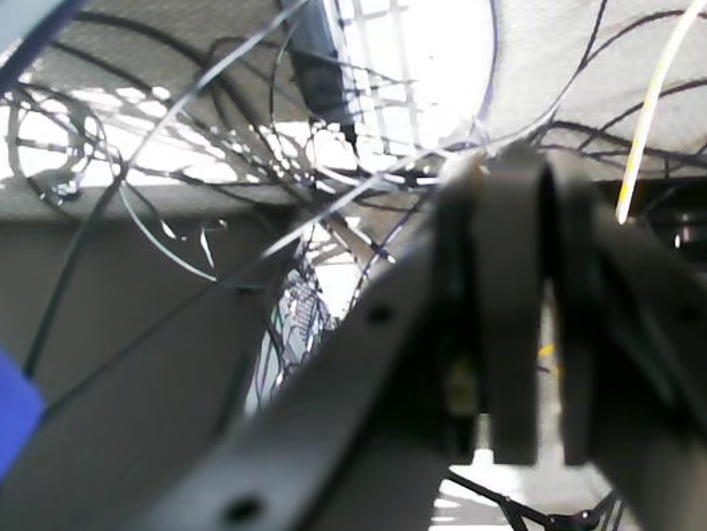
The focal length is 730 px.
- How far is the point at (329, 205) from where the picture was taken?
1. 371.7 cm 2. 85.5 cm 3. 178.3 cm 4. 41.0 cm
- 2.
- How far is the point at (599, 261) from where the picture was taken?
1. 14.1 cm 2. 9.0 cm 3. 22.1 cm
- 2.
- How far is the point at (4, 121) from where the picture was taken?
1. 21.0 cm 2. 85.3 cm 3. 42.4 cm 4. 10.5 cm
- 2.
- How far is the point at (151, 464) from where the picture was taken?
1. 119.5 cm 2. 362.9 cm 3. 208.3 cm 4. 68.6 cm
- 4.
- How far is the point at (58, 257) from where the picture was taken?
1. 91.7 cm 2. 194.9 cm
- 1.
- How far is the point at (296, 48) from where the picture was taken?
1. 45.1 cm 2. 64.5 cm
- 2.
